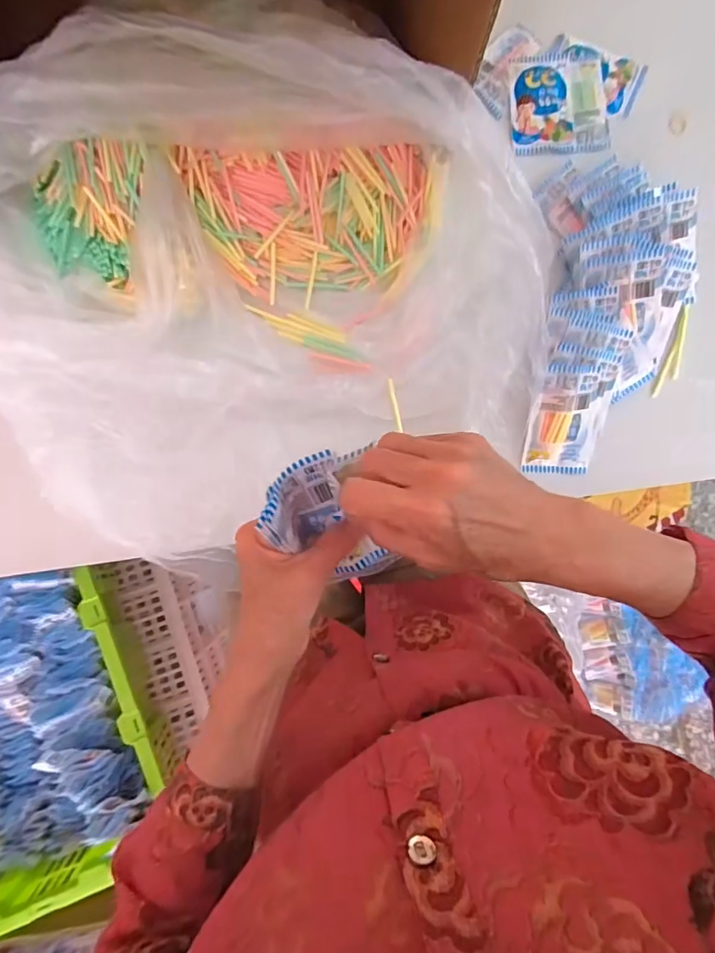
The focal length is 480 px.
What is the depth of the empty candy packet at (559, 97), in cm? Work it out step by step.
Opposite edges: (559, 52), (559, 155)
True size ≈ 10.9 cm
Size in pixels = 155 - 52 = 103 px
Depth = focal length * true size / size in pixels = 480 * 10.9 / 103 = 50.8 cm
